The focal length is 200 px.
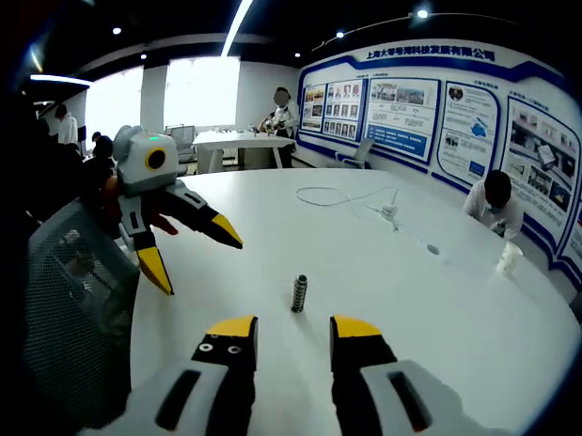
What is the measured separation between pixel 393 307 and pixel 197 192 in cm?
59.7

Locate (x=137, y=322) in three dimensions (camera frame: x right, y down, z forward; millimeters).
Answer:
(-204, 136, 174)

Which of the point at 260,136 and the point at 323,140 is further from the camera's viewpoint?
the point at 323,140

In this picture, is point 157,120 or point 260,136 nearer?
point 260,136

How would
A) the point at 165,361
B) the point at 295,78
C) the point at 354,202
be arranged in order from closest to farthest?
the point at 165,361 < the point at 354,202 < the point at 295,78

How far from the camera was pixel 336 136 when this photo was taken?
3.33m

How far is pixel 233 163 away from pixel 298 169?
3.51 metres

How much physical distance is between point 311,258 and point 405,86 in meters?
2.66

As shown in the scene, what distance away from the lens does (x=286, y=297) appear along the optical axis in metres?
0.26

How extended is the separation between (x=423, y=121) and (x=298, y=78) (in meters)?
3.71

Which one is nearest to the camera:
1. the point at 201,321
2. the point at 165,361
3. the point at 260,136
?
the point at 165,361

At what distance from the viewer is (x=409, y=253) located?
37.2cm

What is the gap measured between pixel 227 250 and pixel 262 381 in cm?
23.4

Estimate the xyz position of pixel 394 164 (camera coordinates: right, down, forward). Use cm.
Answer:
(136.2, -71.4, 229.7)

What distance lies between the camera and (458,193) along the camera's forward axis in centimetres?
151.9

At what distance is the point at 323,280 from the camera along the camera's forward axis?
0.29 meters

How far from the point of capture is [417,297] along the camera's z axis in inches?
10.18

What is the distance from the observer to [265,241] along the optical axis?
374 mm

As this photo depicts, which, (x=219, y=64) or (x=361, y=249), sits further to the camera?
(x=219, y=64)

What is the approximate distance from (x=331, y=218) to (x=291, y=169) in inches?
18.90

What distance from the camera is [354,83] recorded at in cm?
256.3

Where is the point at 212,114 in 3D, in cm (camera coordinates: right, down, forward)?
(-176.7, -236.0, 378.6)

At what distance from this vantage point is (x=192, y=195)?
0.23m
